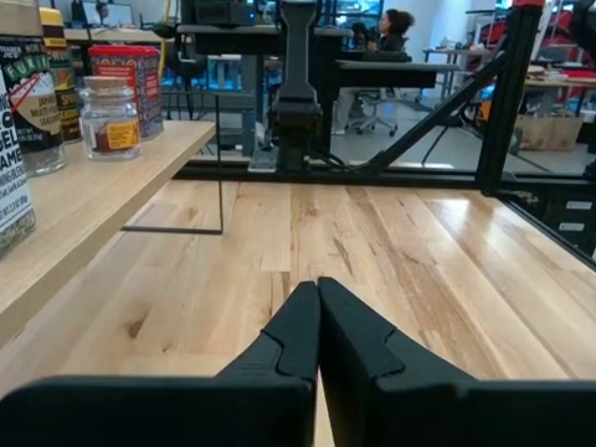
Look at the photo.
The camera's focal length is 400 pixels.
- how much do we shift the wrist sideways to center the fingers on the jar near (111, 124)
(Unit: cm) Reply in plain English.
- Measured sideways from the fingers, the position of the jar near (111, 124) is 14.2 centimetres to the left.
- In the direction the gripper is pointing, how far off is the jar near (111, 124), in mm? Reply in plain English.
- Along the tool axis, the jar near (111, 124) sits beyond the tool tip by 216 millimetres.
